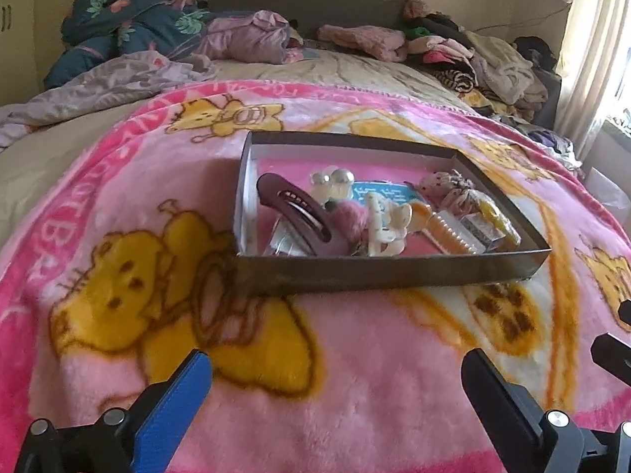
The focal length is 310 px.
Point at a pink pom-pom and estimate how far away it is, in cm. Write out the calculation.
Location: (350, 215)
Opposite edges: (336, 202), (363, 230)
Apparent size = sqrt((363 - 336)^2 + (230 - 202)^2) = 39 px
True size: about 3.3 cm
Distance = focal length * true size / apparent size = 310 * 3.3 / 39 = 26.2 cm
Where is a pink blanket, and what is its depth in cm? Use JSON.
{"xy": [336, 463], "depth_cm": 15.5}
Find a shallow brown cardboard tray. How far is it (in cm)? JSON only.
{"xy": [258, 274], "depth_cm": 20.5}
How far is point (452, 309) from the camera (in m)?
0.24
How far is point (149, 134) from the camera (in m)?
0.39
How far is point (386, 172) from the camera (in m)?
0.39
